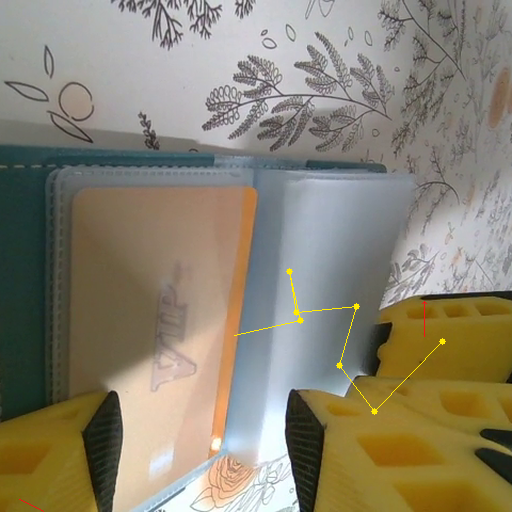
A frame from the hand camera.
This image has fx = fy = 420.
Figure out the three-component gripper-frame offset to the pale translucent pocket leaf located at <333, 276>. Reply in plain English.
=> Reaching the pale translucent pocket leaf located at <333, 276> means the fingers travel 0.042 meters right, 0.008 meters up and 0.048 meters forward.
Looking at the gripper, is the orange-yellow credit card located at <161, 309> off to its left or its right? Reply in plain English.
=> With respect to the fingers, the orange-yellow credit card located at <161, 309> is located on the left.
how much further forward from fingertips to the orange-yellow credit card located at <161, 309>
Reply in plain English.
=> Projected onto the approach axis, the distance from the fingertips to the orange-yellow credit card located at <161, 309> comes to 0.013 meters.
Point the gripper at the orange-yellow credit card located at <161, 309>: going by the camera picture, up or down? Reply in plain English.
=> In the gripper's camera frame, the direction toward the orange-yellow credit card located at <161, 309> is up.
